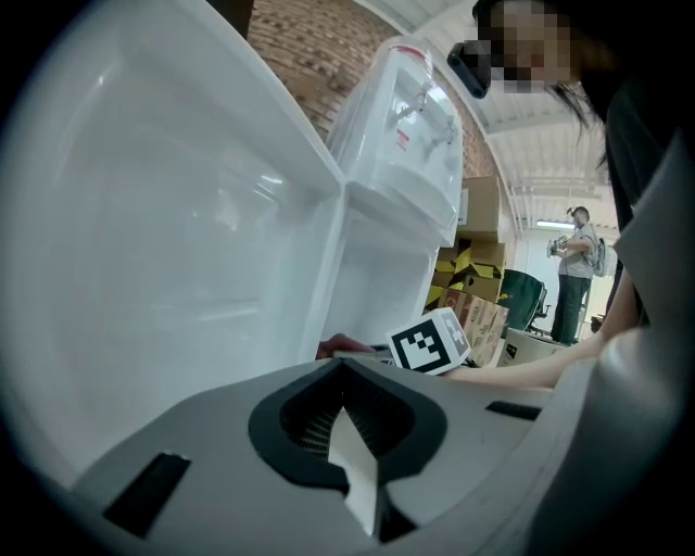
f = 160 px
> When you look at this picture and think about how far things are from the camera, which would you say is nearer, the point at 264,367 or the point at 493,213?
point at 264,367
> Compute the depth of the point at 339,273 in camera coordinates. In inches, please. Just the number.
17.1
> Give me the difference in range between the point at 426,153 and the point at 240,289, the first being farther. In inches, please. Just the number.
5.9
